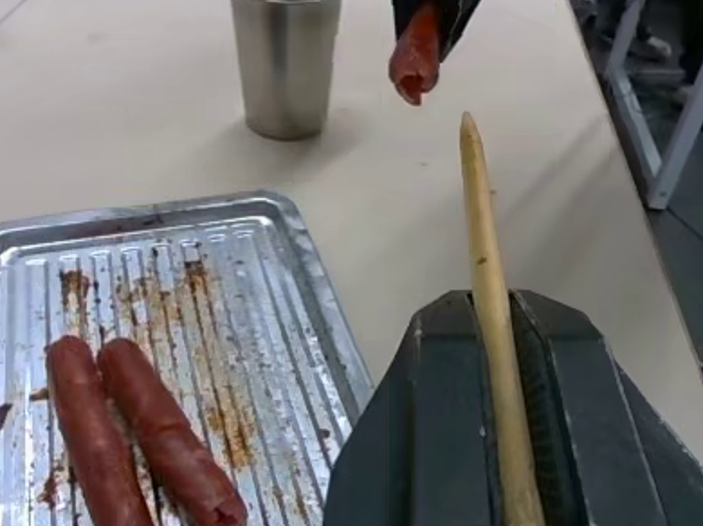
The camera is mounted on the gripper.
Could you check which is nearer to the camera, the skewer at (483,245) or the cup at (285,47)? the skewer
